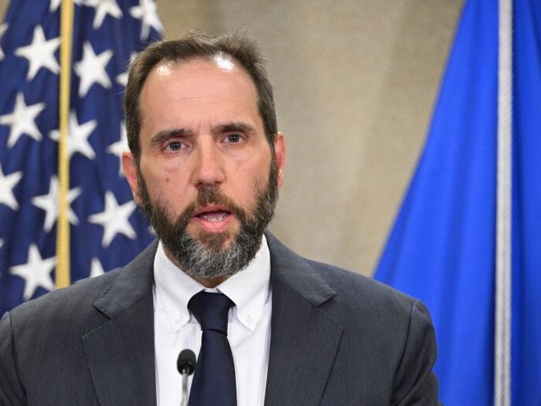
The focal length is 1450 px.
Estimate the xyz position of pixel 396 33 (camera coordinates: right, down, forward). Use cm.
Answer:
(52, -71, 606)

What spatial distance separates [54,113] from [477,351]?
1.71 meters

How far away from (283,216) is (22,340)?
104 inches

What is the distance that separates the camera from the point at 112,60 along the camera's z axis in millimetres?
5365

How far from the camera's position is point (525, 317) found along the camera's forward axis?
4805 millimetres

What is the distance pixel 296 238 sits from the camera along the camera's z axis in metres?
6.03

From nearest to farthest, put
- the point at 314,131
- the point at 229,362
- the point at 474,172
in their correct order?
the point at 229,362
the point at 474,172
the point at 314,131

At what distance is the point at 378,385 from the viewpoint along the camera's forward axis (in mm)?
3320

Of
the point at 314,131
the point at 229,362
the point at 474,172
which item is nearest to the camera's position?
the point at 229,362

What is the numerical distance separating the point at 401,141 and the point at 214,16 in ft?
3.10

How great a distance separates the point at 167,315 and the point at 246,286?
0.20 metres

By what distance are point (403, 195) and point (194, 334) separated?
2410 mm

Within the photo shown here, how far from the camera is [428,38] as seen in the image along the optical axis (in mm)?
6093

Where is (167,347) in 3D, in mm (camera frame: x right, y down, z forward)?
(-241, 337, 3399)

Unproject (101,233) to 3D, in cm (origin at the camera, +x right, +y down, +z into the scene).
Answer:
(-60, 11, 517)

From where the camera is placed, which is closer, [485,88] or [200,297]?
[200,297]

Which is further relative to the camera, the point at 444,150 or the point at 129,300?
the point at 444,150

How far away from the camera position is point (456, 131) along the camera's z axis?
510 cm

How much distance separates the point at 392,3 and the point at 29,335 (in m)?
3.05

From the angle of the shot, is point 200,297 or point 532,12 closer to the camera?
point 200,297

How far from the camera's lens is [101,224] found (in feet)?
17.0

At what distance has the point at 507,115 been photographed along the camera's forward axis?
196 inches

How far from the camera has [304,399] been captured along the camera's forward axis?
3.20 m
